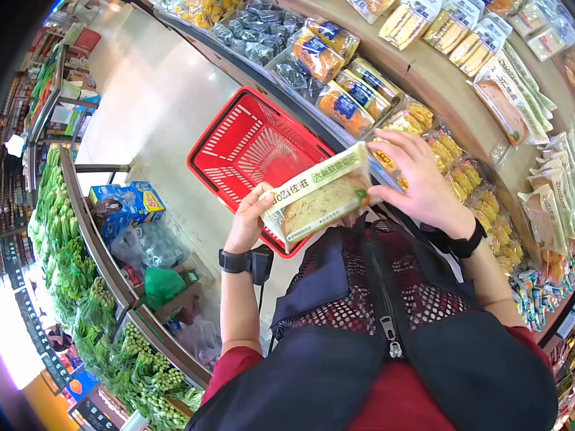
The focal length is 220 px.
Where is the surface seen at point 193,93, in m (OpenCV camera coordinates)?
(-0.785, -0.978, 1.472)

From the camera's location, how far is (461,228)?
0.690 ft

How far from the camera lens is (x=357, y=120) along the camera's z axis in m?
0.433

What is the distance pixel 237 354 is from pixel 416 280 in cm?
25.8

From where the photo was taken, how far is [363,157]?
0.328 m

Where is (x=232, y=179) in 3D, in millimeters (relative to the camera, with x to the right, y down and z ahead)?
(-206, -134, 798)

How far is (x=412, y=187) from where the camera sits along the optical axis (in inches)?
9.20

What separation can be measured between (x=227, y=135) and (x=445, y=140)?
68.0cm

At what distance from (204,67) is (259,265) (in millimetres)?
1778

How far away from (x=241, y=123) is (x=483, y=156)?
75.2 centimetres

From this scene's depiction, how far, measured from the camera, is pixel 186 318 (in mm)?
1350

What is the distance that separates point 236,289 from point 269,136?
0.681 m

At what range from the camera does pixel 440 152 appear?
16.44 inches

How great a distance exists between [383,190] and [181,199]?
171.3cm

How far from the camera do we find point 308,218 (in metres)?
0.339

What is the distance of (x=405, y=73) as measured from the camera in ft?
1.148

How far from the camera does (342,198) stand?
333 millimetres

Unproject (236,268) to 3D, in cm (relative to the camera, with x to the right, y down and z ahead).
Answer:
(-8.9, 8.9, 36.4)
